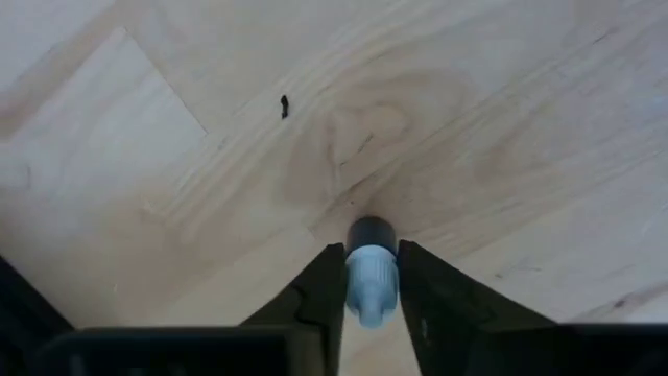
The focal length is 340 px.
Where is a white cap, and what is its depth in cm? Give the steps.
Position in the image: (370, 262)
Opposite edges: (372, 245), (372, 327)
Size in pixels = 327 - 245 = 82 px
Physical size ≈ 2.3 cm
Depth = focal length · physical size / size in pixels = 340 · 2.3 / 82 = 9.5 cm
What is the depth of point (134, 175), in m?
0.133
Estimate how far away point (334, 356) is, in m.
0.078
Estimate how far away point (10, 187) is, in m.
0.139
